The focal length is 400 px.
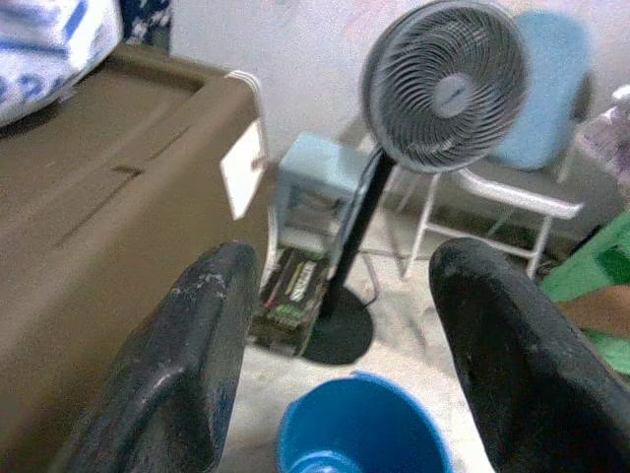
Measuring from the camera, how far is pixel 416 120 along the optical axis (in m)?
0.640

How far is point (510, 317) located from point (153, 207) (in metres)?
0.188

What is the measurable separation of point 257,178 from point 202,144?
112 millimetres

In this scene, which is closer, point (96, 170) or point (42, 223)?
point (42, 223)

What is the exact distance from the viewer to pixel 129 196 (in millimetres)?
198

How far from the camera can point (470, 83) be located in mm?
619

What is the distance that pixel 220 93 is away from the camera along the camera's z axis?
0.324 meters

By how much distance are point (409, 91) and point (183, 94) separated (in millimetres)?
398

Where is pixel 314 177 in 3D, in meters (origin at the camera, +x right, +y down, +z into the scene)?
(-0.010, -0.164, 1.140)

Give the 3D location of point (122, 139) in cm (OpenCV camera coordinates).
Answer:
(-12.2, -6.0, 24.8)

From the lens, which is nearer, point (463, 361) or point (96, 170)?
point (463, 361)

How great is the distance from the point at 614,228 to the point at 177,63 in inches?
50.18

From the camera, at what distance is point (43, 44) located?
21.8 centimetres

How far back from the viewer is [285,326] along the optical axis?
0.906 metres

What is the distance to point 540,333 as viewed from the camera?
61mm

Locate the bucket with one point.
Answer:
[358,424]

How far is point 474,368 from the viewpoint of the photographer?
0.258ft

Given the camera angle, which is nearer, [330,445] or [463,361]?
[463,361]
